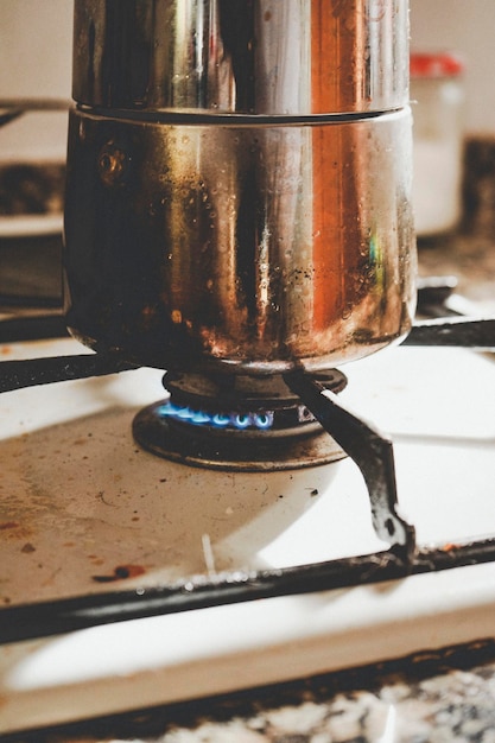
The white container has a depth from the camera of 31.3 inches.
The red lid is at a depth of 31.0 inches.
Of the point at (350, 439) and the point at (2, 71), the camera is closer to the point at (350, 439).
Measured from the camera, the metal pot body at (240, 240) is 16.5 inches away.
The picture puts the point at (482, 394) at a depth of 20.8 inches.
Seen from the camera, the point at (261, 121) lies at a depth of 16.3 inches.
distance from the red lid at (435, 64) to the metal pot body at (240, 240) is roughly 16.0 inches
